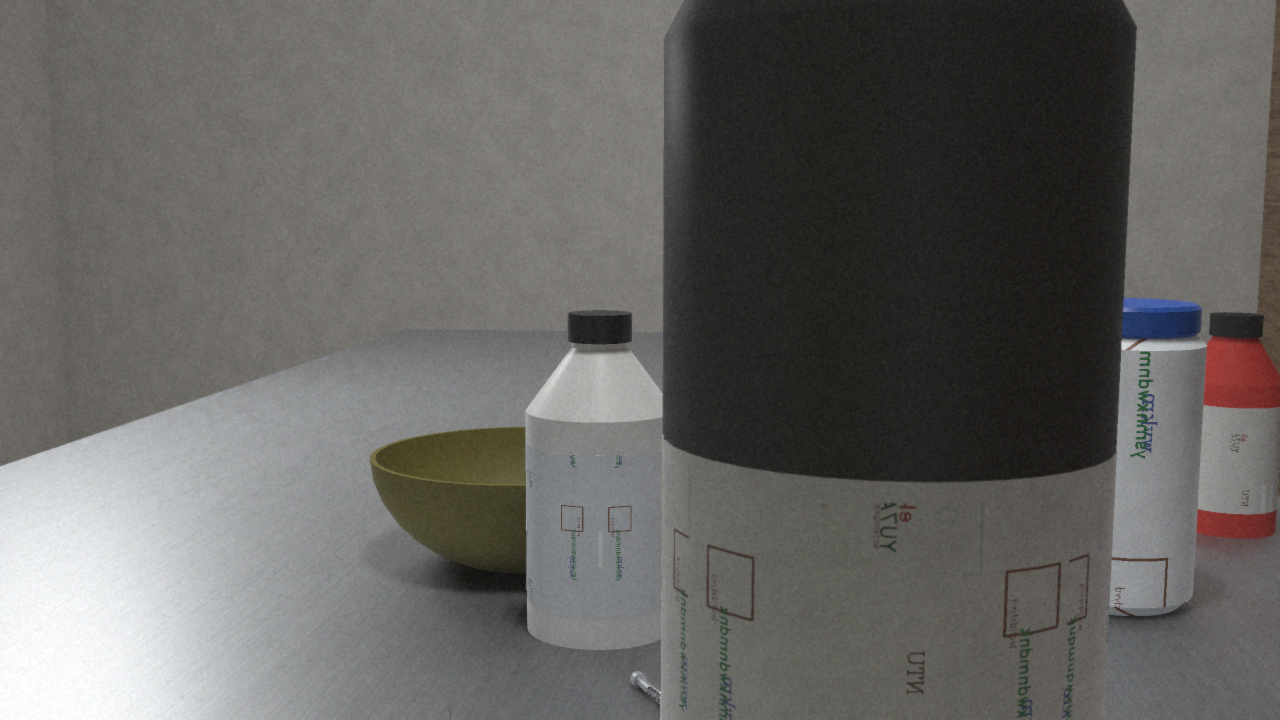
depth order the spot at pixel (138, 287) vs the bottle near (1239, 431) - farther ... the spot at pixel (138, 287)
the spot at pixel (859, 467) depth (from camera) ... 21.7 cm
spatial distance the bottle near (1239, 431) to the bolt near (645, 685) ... 44.0 cm
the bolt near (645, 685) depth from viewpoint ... 53.0 cm
